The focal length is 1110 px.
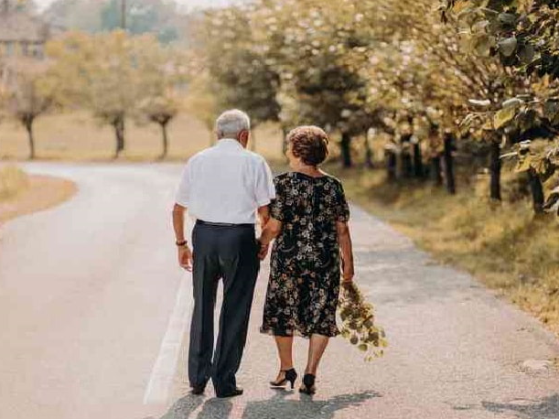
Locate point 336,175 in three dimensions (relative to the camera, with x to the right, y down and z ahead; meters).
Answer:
(2.07, -1.25, 40.59)

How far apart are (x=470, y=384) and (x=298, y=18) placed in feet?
78.3

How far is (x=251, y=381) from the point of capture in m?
7.61

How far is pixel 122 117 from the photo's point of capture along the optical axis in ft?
235

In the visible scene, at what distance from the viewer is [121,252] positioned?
52.6 ft

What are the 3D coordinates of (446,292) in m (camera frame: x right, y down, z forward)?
(1.80, 0.90, 12.01)

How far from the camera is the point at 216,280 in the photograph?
7.28 metres

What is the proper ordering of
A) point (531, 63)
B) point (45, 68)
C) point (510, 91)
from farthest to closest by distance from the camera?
point (45, 68) > point (510, 91) > point (531, 63)

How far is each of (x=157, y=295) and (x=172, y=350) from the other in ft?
10.3

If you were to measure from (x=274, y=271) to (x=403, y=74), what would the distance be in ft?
40.5

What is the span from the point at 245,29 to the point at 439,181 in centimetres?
2140

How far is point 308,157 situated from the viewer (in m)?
7.14

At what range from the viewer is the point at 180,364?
321 inches

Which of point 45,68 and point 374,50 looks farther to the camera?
point 45,68

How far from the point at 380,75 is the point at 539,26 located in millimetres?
12583

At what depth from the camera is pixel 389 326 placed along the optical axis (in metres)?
9.97

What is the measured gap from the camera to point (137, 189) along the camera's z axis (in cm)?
3297

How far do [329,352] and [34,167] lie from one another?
4563 centimetres

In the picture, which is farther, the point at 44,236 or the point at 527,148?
the point at 44,236

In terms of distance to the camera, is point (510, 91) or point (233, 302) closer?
point (233, 302)

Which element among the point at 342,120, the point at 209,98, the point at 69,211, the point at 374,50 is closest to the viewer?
the point at 374,50

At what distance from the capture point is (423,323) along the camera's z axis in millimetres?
10059

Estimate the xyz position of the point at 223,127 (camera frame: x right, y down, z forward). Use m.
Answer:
(-0.36, -0.52, 7.11)
